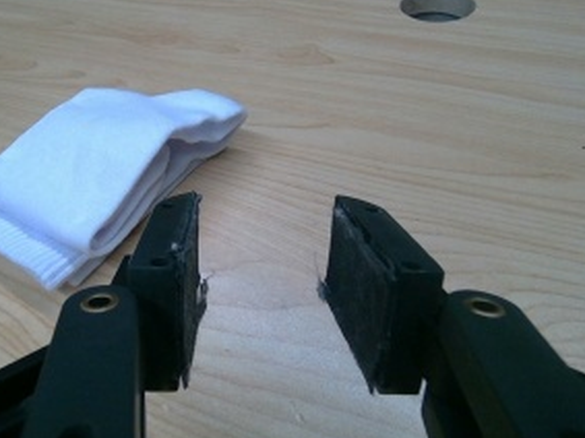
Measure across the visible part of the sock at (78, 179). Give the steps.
True span ≈ 11.2 cm
Edge pixels: (0, 252), (174, 91)
Span in pixels = √((174 - 0)² + (252 - 91)²) = 237 px
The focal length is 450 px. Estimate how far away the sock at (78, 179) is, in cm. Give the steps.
Distance from the camera = focal length · true span / span in pixels = 450 · 11.2 / 237 = 21.3 cm
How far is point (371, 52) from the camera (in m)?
0.288
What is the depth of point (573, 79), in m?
0.243
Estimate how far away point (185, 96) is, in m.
0.223
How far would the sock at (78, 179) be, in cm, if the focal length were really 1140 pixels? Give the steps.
Distance from the camera = focal length · true span / span in pixels = 1140 · 11.2 / 237 = 53.9 cm
